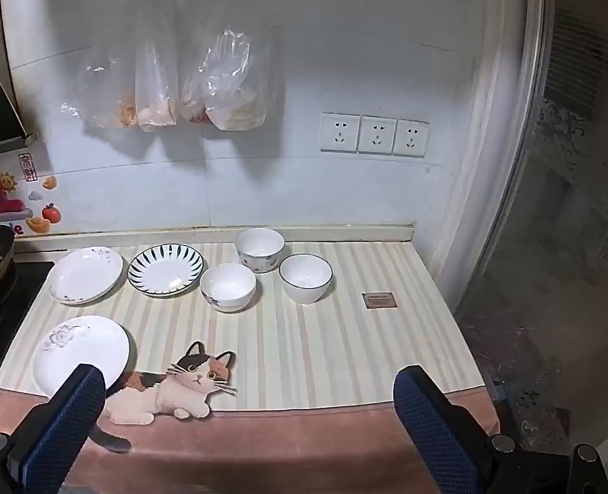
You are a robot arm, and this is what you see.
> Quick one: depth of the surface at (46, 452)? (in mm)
60
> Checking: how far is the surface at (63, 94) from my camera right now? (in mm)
587
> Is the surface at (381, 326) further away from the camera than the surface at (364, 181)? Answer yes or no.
No.
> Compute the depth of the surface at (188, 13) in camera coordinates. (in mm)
540
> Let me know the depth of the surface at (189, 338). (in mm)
630
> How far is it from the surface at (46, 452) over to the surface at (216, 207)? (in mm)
803
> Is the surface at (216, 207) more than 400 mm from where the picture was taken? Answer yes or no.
Yes.
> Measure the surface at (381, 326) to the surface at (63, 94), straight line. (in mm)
860
